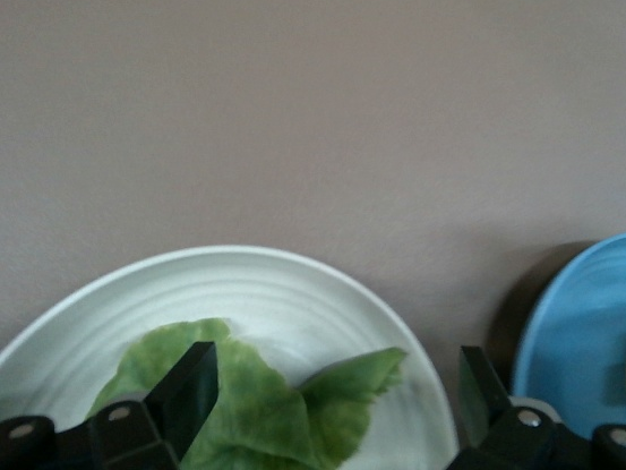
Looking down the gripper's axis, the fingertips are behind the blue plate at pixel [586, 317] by 88 millimetres.
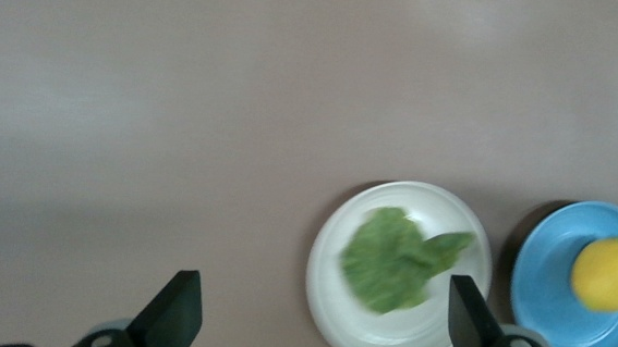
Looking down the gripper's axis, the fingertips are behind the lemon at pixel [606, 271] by 294 millimetres.
